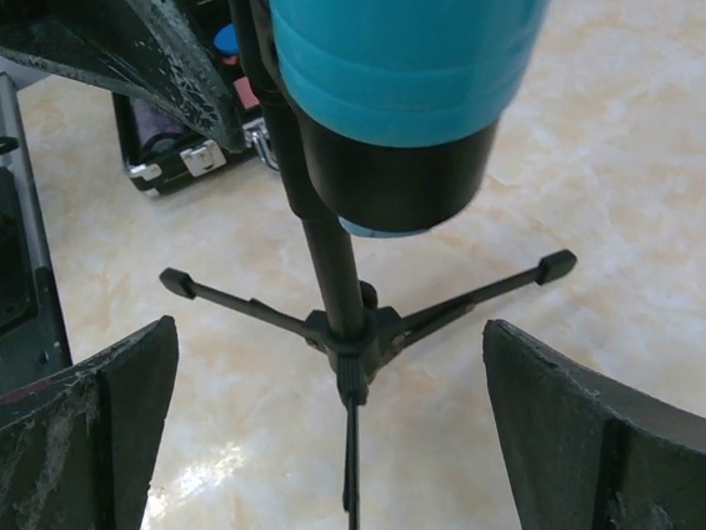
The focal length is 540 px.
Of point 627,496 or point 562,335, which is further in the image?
point 562,335

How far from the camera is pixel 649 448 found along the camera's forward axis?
0.236 feet

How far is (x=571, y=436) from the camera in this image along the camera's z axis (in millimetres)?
95

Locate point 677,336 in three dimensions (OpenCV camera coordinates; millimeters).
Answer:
(169, 37, 281)

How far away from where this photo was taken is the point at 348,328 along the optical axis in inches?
7.63

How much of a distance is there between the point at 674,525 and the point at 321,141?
6.5 centimetres

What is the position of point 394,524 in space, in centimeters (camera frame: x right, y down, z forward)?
(1.9, 12.2, 25.6)

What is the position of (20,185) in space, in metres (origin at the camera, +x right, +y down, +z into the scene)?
(-0.301, -0.072, 0.480)

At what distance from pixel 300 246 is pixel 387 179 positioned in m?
0.303

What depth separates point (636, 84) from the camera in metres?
0.400

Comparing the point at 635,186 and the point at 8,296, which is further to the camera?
the point at 8,296

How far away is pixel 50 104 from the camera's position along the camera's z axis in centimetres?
56.5

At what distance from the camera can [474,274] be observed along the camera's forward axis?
33.0 centimetres

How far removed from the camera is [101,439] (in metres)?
0.100

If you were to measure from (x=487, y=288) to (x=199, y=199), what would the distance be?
0.244m

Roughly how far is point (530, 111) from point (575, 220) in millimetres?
110

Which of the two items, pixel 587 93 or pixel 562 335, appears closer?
pixel 562 335

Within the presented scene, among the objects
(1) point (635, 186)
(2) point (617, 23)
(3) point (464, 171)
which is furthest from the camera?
(2) point (617, 23)

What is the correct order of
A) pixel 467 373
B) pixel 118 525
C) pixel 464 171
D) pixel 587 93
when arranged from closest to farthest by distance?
pixel 464 171, pixel 118 525, pixel 467 373, pixel 587 93

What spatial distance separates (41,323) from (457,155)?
15.29 inches

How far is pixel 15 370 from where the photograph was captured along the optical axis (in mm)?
356

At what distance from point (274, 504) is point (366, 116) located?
10.02 inches

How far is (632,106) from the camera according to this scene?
0.387m
